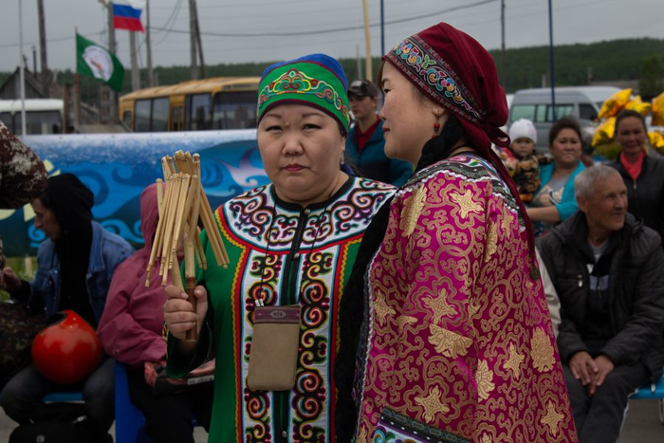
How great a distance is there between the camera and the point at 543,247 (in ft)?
13.0

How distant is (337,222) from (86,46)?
11.1m

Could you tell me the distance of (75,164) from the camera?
25.8 ft

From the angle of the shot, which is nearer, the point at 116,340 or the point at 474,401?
the point at 474,401

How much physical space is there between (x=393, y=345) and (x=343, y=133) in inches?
31.5

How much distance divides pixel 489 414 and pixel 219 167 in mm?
6759

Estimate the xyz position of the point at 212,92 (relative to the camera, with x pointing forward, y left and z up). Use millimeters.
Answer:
(15398, 2334, 2529)

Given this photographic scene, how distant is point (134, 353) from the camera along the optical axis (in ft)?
12.0

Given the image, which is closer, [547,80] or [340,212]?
[340,212]

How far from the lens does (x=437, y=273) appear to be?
1.48 m

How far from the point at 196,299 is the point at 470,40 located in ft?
3.00

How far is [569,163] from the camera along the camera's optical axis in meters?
5.37

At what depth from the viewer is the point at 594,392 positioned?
3.61m

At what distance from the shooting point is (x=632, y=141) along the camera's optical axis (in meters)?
5.18

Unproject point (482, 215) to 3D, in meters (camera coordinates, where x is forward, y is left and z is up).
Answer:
(1.53, -0.29, 0.01)

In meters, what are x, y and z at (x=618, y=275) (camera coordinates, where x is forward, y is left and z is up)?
(3.77, -1.38, -0.26)

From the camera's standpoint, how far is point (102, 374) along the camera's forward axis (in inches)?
153

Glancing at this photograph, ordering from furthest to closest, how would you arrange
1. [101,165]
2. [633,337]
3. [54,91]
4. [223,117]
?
[54,91]
[223,117]
[101,165]
[633,337]

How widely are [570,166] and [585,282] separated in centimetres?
173

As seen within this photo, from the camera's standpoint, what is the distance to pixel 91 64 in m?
12.2

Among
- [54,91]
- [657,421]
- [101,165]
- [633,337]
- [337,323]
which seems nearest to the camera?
[337,323]

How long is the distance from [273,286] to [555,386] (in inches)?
28.6
